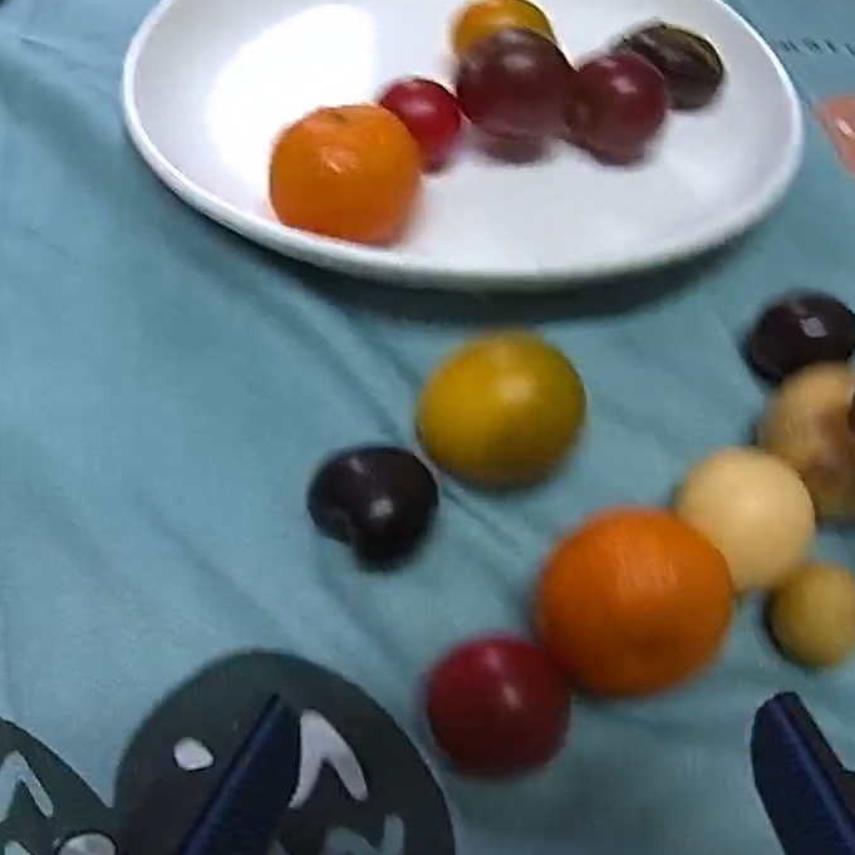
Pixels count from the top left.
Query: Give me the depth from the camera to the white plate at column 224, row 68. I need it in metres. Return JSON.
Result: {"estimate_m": 0.26}
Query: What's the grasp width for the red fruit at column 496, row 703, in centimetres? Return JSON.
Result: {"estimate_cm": 3}
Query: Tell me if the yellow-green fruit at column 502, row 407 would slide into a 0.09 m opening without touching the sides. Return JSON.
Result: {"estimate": true}
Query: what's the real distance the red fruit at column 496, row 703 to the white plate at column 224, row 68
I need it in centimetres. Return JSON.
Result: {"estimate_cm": 26}
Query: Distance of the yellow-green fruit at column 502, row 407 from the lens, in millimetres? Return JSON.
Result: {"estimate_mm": 179}
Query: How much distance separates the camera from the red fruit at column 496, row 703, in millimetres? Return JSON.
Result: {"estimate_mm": 156}
